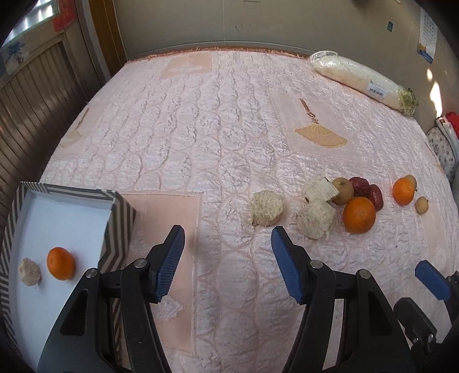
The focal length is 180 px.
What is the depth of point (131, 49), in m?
0.435
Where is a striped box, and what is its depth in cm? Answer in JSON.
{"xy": [118, 229], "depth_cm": 11.2}
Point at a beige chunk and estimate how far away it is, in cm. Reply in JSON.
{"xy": [266, 207], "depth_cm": 13.0}
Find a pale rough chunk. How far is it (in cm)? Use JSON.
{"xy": [314, 218], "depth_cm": 11.6}
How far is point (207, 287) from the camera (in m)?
0.113
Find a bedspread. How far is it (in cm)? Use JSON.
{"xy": [223, 126], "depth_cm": 19.6}
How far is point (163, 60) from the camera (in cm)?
33.4
